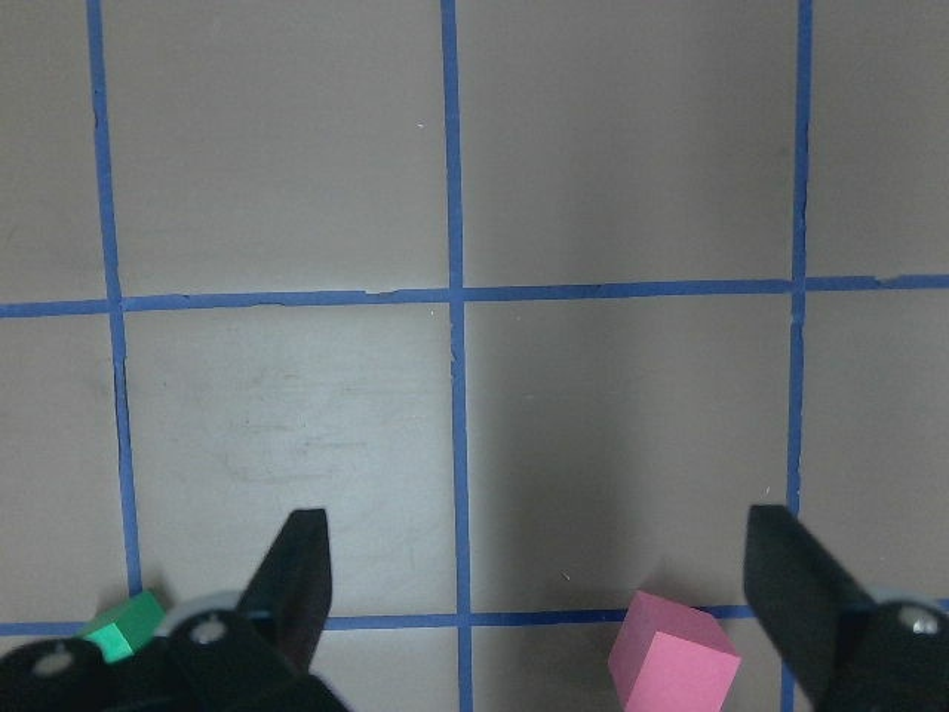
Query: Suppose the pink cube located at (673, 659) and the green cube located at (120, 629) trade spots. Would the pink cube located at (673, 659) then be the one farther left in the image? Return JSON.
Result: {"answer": "yes"}
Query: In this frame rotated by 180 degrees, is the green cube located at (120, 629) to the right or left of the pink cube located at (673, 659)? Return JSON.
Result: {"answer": "right"}
